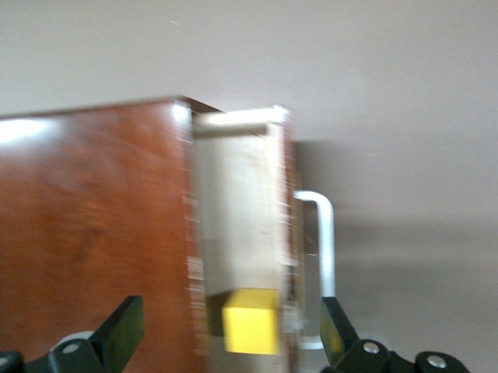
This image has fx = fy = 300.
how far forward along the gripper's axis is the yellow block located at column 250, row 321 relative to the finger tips 11cm
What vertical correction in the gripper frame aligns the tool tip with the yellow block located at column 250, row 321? down by 7cm
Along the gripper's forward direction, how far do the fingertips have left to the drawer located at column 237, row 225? 16cm
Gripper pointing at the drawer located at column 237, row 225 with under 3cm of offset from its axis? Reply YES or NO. YES
